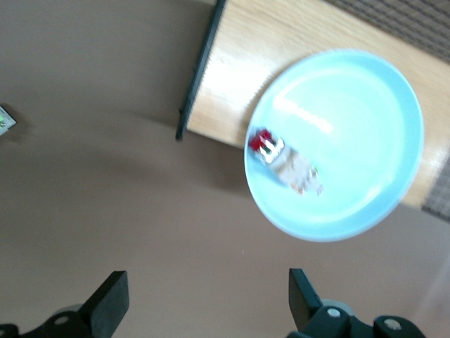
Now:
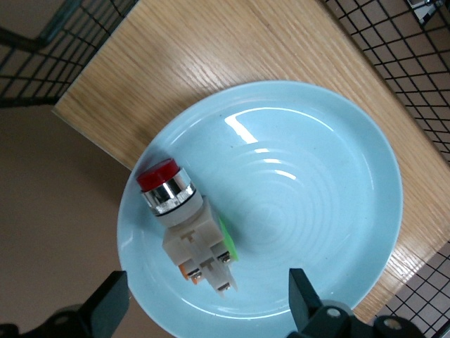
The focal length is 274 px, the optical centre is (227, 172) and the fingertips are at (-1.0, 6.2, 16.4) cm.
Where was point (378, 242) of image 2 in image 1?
[412, 134]
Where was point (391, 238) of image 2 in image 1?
[418, 130]
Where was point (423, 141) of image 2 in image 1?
[423, 55]
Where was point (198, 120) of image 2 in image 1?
[270, 102]
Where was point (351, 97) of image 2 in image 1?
[358, 47]
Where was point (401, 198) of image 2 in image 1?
[418, 104]
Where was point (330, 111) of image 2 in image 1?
[347, 62]
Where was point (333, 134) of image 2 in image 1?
[354, 75]
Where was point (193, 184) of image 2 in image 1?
[282, 139]
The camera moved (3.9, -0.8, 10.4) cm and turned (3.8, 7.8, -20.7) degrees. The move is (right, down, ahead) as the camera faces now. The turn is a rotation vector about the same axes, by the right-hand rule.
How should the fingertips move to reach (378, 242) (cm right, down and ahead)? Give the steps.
Match in image 1: (412, 134)
Lens distortion: small
With the camera's turn undone = (412, 134) rotated by (-3.8, -7.8, 20.7) degrees = (361, 210)
Shift in y = 210 - 242 = -32 px
Pixels from centre = 210 - 172 = 38 px
Depth = (focal length × move down - pixels from centre × move ahead) / shift = (274 × (-0.8) - 38 × 10.4) / (-32) = (-219.2 - 395.2) / (-32) = -614.4 / (-32) = 19.2 cm
Right of the camera ≈ 10.7 cm
Down from the camera ≈ 5.0 cm
Offset = (right, down, depth) - fingertips = (10.7, 5.0, 19.2) - (-1.0, 6.2, 16.4) = (11.7, -1.2, 2.8) cm
Between the fingers? no
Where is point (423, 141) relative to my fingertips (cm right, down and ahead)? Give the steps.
Match in image 1: (423, 55)
Lens distortion: small
With the camera's turn undone = (423, 55) rotated by (-3.8, -7.8, 20.7) degrees = (391, 147)
Shift in x = 391 - 423 = -32 px
Pixels from centre = 391 - 227 = 164 px
Depth = (focal length × move right - pixels from centre × move ahead) / shift = (274 × 3.9 - 164 × 10.4) / (-32) = (1068.6 - 1705.6) / (-32) = -637 / (-32) = 19.9 cm
Right of the camera ≈ 14.5 cm
Down from the camera ≈ -2.2 cm
Offset = (right, down, depth) - fingertips = (14.5, -2.2, 19.9) - (-1.0, 6.2, 16.4) = (15.5, -8.4, 3.5) cm
Between the fingers? no
